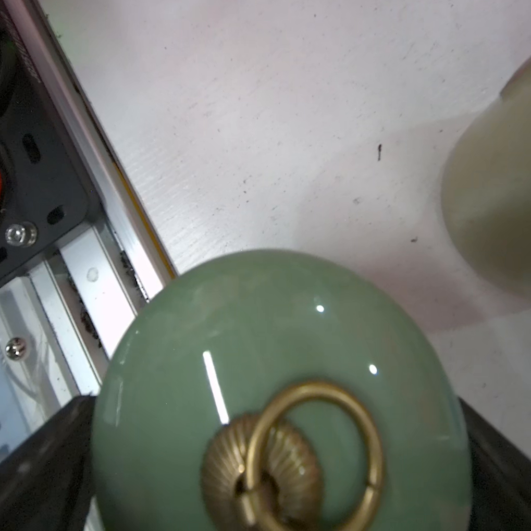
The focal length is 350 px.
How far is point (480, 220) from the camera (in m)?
0.116
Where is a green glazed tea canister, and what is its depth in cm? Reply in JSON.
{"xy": [278, 410], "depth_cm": 6.0}
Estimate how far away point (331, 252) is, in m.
0.155
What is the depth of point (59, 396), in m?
0.163
